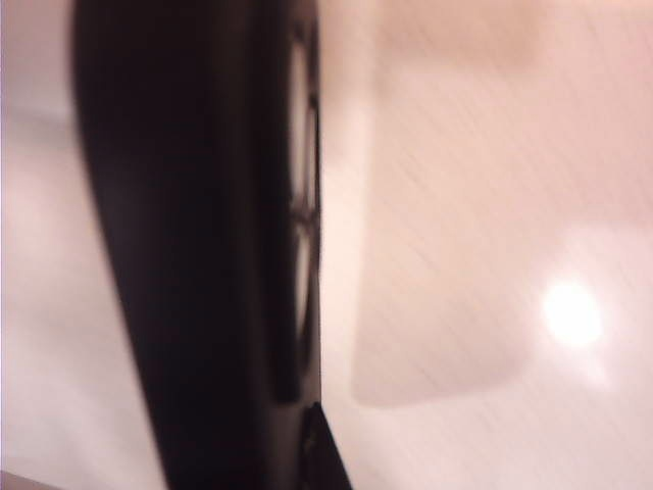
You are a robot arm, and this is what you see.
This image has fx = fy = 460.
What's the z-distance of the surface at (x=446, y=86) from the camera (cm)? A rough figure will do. Looks like 13cm.
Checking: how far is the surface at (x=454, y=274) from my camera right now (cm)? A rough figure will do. 16cm, roughly.
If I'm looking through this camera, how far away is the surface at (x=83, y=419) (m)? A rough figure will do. I'd estimate 0.22m.
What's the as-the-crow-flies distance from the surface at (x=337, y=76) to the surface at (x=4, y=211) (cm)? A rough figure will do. Around 14cm.
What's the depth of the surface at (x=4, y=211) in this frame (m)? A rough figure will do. Estimated at 0.18m.
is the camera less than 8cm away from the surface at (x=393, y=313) no
